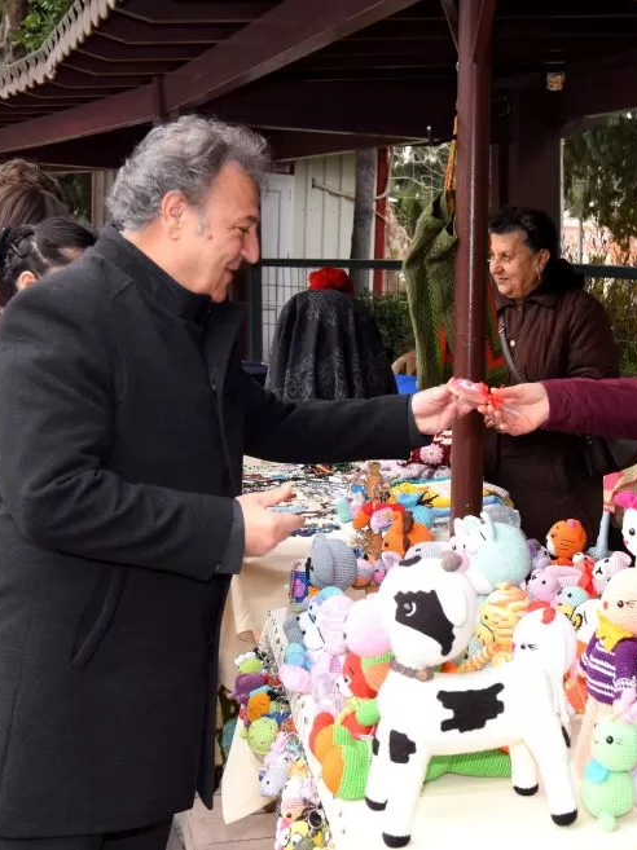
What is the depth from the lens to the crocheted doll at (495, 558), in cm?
246.7
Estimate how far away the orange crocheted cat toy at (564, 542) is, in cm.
277.3
